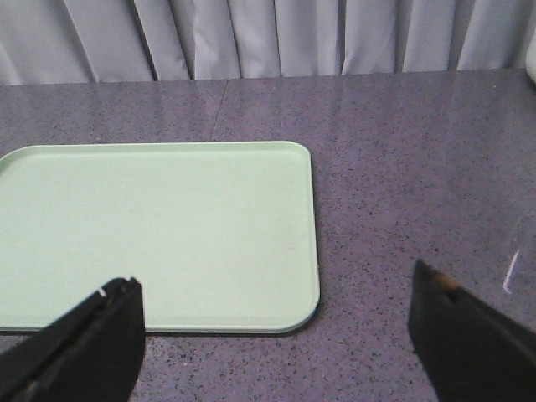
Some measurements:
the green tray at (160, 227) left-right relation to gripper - left
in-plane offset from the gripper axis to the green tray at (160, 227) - left 11cm, then down 10cm
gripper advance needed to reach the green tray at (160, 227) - 27cm
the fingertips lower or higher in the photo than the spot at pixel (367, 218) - lower
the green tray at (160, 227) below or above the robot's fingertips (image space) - above
